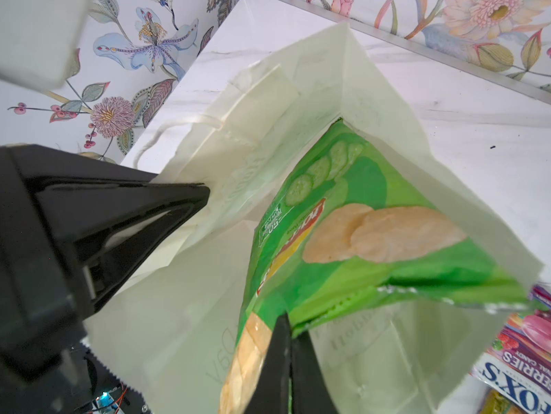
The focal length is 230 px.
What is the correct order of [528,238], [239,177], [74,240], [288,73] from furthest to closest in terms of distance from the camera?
[528,238], [239,177], [288,73], [74,240]

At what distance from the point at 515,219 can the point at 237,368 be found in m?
0.457

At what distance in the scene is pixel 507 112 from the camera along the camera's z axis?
36.9 centimetres

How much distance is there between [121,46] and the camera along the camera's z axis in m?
0.472

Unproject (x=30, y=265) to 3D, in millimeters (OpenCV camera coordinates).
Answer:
(-71, 16, 73)

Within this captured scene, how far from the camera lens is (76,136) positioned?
0.495 metres

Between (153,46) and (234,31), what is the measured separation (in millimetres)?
185

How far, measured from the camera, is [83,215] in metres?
0.090

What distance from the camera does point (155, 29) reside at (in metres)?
0.503

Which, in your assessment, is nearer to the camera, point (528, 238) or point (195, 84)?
point (528, 238)

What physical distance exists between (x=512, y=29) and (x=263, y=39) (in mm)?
458

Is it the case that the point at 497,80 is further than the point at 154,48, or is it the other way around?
the point at 154,48

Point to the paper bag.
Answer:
(378,90)

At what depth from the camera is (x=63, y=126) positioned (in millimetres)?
471

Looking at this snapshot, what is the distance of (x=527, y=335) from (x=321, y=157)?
0.367 metres

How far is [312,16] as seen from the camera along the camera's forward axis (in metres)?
0.498

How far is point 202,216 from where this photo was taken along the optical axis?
0.586 feet

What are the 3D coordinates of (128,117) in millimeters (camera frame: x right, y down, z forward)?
(-345, -198, 557)
